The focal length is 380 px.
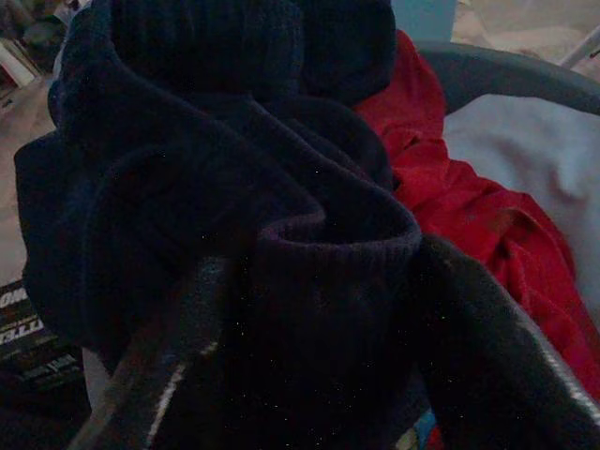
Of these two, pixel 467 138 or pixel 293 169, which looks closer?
pixel 293 169

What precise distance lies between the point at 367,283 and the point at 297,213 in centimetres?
2.9

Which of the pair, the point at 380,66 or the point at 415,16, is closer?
the point at 380,66

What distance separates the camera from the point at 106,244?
112mm

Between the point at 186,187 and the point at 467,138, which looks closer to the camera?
the point at 186,187

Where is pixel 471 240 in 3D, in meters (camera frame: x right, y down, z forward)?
(0.067, 0.006, 0.153)

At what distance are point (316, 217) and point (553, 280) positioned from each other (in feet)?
0.386

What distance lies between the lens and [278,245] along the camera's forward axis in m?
0.072

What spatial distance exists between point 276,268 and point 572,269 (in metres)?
0.175

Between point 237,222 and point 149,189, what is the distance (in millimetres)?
32

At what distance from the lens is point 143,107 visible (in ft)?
0.378

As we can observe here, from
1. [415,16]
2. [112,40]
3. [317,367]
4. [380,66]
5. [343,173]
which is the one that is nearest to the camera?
[317,367]

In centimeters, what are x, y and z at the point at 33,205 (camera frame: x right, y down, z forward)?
(-11.2, -0.9, 15.7)

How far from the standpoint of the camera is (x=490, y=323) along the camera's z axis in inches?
2.44

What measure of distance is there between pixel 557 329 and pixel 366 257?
0.104 metres

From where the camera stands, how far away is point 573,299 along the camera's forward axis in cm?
15.0

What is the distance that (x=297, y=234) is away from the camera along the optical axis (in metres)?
0.086

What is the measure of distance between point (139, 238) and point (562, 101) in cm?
26.4

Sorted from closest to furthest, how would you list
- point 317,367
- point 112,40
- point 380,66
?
1. point 317,367
2. point 112,40
3. point 380,66

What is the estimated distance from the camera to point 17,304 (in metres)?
0.743

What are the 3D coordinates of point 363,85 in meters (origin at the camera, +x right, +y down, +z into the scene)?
(0.036, -0.086, 0.232)

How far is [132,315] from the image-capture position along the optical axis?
11.1 centimetres

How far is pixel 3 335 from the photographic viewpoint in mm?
703
